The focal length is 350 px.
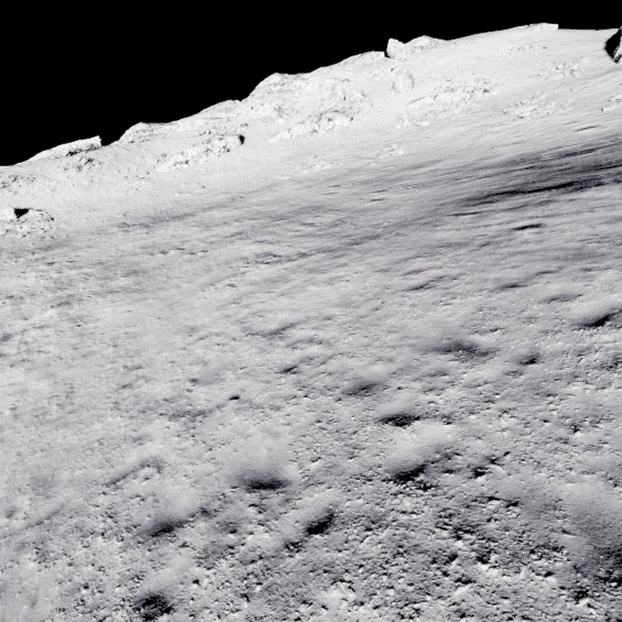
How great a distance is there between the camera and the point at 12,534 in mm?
6856

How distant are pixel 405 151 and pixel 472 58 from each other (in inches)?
1007

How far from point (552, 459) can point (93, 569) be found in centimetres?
677

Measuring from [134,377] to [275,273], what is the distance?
22.1 feet

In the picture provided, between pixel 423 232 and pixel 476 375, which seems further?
pixel 423 232

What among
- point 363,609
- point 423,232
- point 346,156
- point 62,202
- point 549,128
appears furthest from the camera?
point 62,202

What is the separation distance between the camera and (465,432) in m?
5.03

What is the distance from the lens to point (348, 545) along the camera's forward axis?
4168 millimetres

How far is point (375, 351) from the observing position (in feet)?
25.1

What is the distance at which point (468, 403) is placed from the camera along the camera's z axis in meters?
5.47

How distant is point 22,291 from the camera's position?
74.8 feet

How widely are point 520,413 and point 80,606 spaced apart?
6.78 m

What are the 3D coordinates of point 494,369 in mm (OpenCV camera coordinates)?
(3078, 984, 5911)

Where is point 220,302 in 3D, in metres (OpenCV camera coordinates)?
(-3.62, -0.34, 14.08)

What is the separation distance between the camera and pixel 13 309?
2044 cm

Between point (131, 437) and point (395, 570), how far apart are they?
6.92 metres

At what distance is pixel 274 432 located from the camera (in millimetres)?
6544

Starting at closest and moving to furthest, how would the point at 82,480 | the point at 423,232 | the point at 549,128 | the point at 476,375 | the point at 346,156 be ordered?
the point at 476,375, the point at 82,480, the point at 423,232, the point at 549,128, the point at 346,156

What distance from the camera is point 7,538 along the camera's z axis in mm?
6796

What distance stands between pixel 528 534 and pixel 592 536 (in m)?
0.54

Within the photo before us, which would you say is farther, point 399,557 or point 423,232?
point 423,232

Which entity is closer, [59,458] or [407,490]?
[407,490]

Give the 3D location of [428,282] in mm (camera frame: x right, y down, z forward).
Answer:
(3206, -769, 9644)
